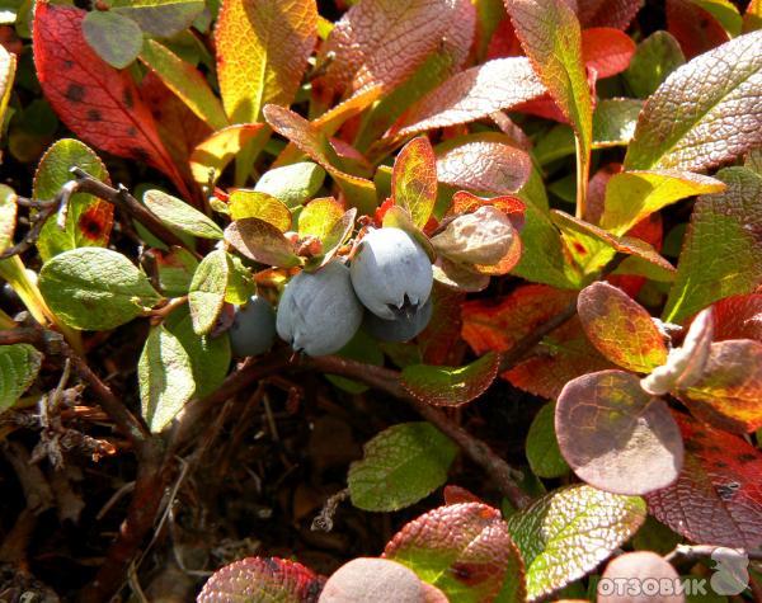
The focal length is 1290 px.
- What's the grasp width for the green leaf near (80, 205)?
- Roughly 0.9 centimeters
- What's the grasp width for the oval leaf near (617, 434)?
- Roughly 1.5 centimeters
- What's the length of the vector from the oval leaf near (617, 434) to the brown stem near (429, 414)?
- Roughly 3.5 centimeters
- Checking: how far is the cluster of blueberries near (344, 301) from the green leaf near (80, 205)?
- Roughly 4.0 centimeters
